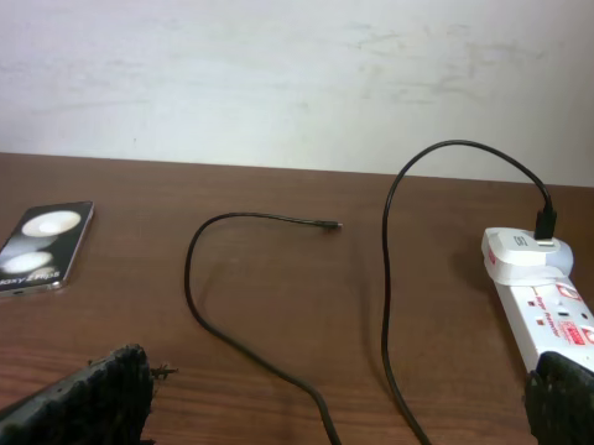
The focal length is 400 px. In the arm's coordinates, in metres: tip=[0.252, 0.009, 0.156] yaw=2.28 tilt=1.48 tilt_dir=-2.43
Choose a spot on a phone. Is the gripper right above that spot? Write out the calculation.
Phone: at (30, 267)
Going straight down, the gripper lands: below the image
Offset right in the image: about -0.300 m
Offset up in the image: about 0.242 m
Image right, in the arm's axes = (cos(yaw), sin(yaw)) = (cos(2.28), sin(2.28)) = (-0.651, 0.759)
Image up, in the arm's axes = (-sin(yaw), cos(yaw)) = (-0.759, -0.651)
Move = offset right * image right + offset up * image up = -0.300 * (-0.651, 0.759) + 0.242 * (-0.759, -0.651) = (0.012, -0.385) m
Target = tip + move = (0.252, 0.009) + (0.012, -0.385) = (0.264, -0.376) m
Distance to move = sqrt(0.012^2 + (-0.385)^2) = 0.385 m
Lined up (within 0.02 m)? 0.385 >= 0.02, so no
